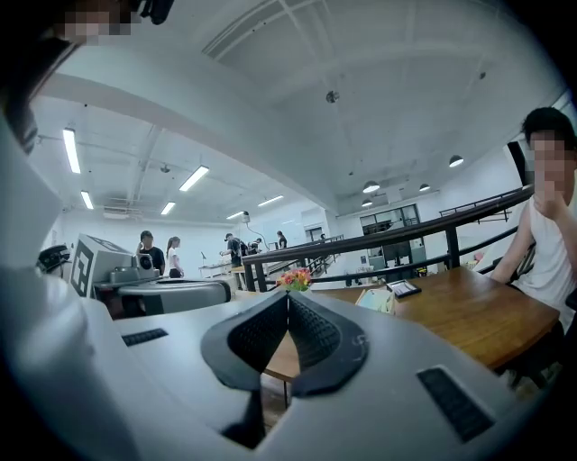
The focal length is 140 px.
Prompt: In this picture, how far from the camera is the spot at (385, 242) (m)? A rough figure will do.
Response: around 0.7 m

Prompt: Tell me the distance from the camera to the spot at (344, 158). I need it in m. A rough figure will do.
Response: around 3.8 m

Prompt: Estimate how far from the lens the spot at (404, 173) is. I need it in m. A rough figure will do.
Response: around 4.7 m

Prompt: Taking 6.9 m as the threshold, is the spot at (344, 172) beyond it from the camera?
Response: no

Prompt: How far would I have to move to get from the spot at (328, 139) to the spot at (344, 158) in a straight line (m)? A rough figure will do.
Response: around 1.1 m

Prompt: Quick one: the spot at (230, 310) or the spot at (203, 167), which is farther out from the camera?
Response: the spot at (203, 167)

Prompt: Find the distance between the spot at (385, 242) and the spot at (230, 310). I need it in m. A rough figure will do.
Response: around 0.8 m

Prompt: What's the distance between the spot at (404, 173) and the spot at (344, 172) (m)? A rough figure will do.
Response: around 3.1 m

